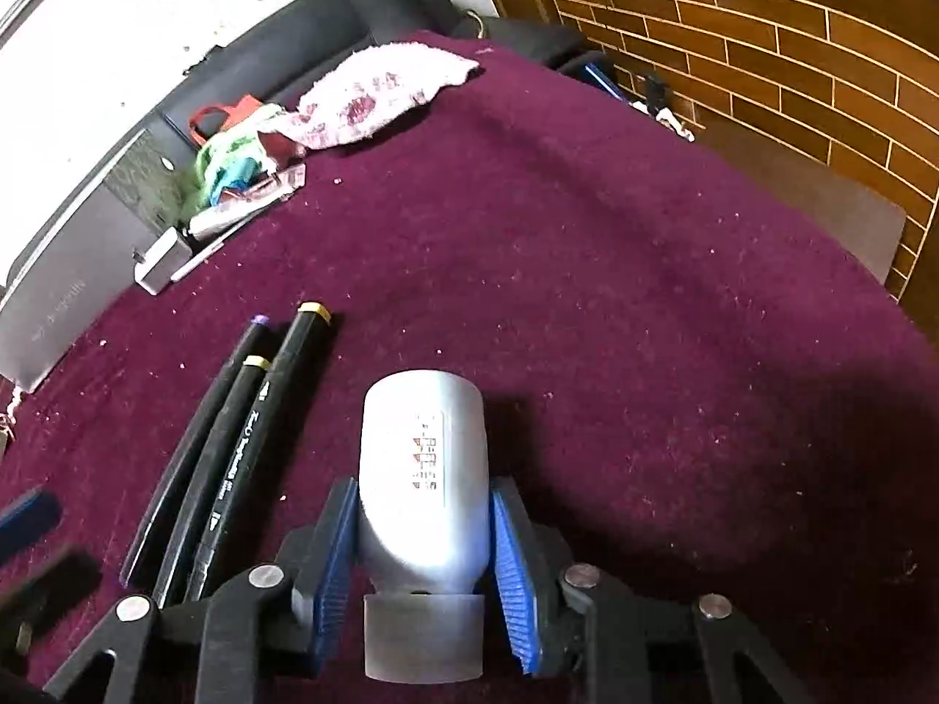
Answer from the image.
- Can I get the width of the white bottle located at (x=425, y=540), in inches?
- Side to side, the width of the white bottle located at (x=425, y=540) is about 1.2in.
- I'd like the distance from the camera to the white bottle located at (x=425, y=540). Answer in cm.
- Looking through the camera, the white bottle located at (x=425, y=540) is about 9.7cm away.
